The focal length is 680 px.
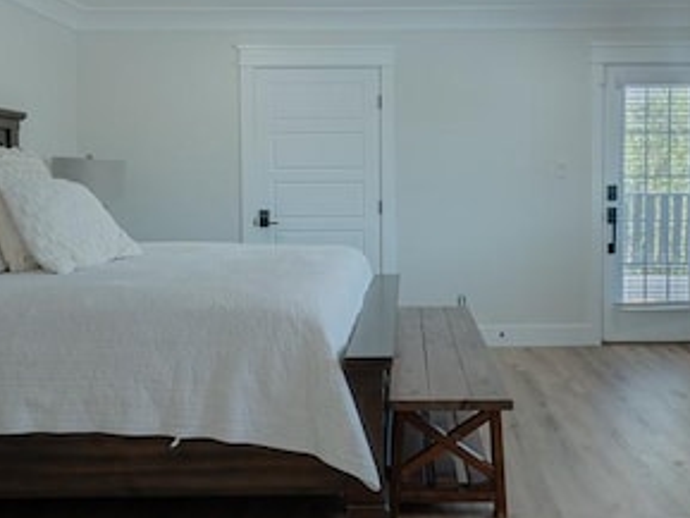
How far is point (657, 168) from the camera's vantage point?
4.71m

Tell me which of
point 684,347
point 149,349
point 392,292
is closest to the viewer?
point 149,349

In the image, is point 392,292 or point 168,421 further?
point 392,292

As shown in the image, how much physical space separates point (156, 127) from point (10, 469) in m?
3.09

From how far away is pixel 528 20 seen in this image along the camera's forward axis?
4.64 m

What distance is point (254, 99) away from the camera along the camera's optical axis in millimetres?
4848

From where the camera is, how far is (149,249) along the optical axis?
12.0 feet

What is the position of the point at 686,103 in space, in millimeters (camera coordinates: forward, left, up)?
(4657, -2485, 1128)

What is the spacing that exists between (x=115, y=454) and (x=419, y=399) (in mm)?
997

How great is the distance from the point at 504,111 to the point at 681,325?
2.03 meters

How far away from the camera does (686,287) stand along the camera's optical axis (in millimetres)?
4776

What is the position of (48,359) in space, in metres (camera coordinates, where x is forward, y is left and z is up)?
(2.23, 0.91, -0.30)

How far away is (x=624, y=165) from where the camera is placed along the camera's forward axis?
4.72 m

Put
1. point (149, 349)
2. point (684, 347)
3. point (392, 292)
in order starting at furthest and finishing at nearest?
point (684, 347) > point (392, 292) > point (149, 349)

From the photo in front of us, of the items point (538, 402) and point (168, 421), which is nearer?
point (168, 421)

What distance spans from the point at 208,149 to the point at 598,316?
3.06 metres

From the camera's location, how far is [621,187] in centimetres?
473

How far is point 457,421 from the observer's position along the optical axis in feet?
9.72

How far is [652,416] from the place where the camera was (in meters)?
3.35

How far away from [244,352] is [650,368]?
9.97 ft

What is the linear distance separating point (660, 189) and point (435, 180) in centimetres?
163

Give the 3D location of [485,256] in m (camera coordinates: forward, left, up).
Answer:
(4.87, -1.04, 0.03)

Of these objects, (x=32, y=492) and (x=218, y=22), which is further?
(x=218, y=22)
